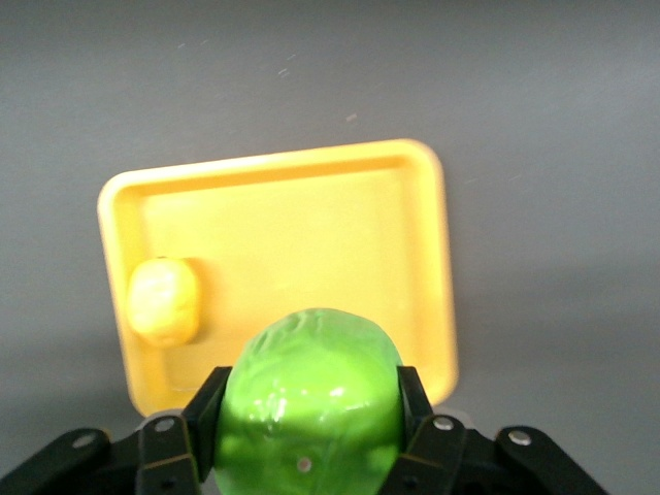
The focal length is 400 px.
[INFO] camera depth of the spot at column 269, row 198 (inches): 15.9
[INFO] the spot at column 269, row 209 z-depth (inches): 15.9
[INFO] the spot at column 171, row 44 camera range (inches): 15.3
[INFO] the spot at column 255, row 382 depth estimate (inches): 4.8
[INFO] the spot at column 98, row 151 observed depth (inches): 16.0
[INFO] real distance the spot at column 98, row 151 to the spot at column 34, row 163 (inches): 2.8
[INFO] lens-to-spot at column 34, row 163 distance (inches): 16.1
